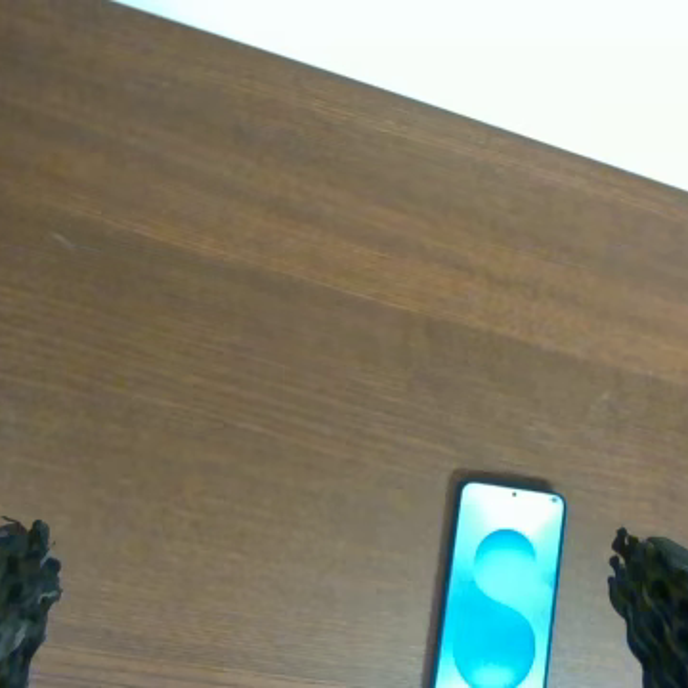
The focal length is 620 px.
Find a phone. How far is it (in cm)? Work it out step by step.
Position in the image: (509, 516)
Opposite edges: (442, 582), (556, 594)
Size in the image = sqrt((556 - 442)^2 + (594 - 582)^2) = 115 px
Actual size: about 7.8 cm
Distance = focal length * actual size / size in the image = 620 * 7.8 / 115 = 42.1 cm
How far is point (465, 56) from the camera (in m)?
0.39
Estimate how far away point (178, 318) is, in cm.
39.5
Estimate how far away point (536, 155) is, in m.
0.46
